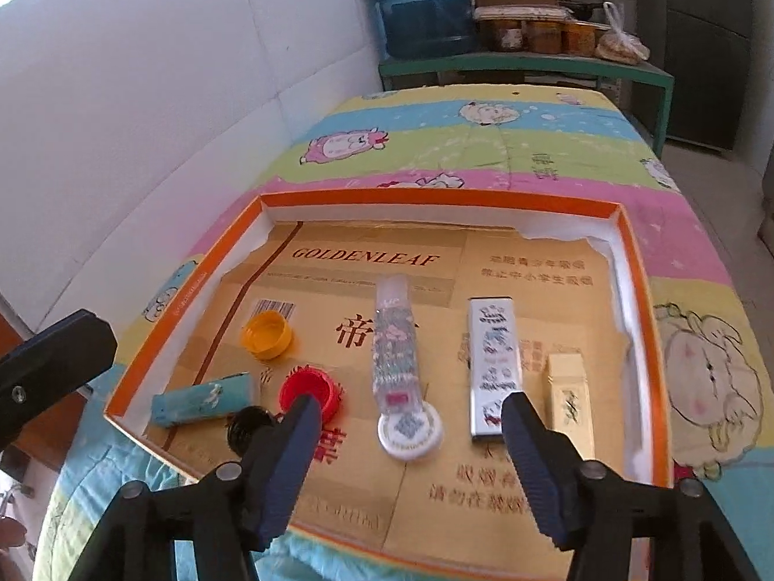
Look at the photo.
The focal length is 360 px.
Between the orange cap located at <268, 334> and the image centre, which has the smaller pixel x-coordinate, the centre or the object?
the object
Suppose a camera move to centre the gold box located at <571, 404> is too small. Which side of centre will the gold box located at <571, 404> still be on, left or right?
right
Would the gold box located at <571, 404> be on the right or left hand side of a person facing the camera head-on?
left
